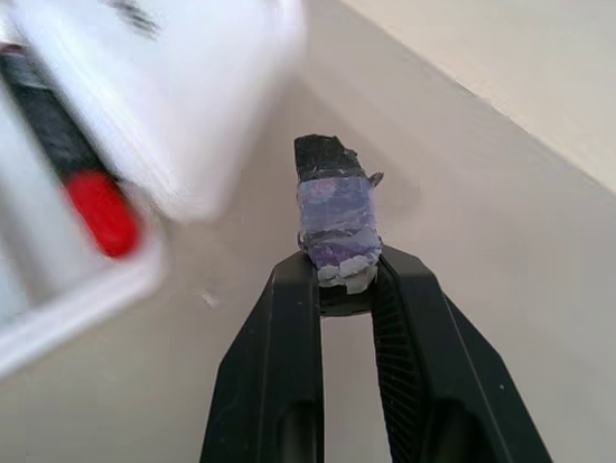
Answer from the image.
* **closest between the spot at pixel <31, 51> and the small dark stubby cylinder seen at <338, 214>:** the small dark stubby cylinder seen at <338, 214>
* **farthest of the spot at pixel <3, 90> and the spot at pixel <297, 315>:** the spot at pixel <3, 90>
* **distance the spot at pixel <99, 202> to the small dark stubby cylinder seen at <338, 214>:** 106 mm
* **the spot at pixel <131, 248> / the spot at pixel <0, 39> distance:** 155 mm
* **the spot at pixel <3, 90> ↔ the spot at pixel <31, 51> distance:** 23 mm
